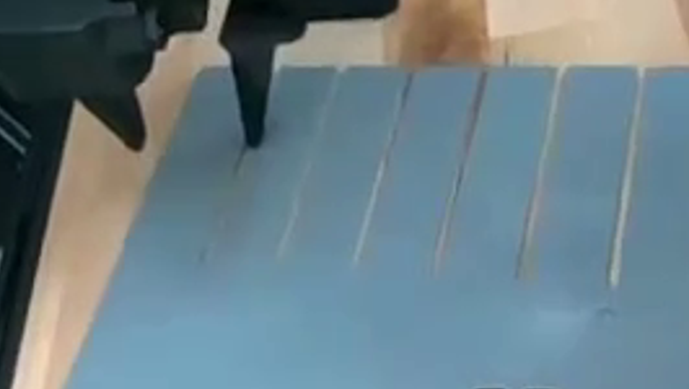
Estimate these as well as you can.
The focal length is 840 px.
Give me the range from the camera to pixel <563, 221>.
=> 29.6 centimeters
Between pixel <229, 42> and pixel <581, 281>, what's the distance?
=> 14.8 centimeters
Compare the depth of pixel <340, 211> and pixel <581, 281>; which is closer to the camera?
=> Pixel <581, 281>
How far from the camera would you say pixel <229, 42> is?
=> 30.9 centimeters
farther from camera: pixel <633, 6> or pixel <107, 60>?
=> Pixel <633, 6>
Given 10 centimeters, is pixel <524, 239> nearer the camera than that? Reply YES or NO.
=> NO
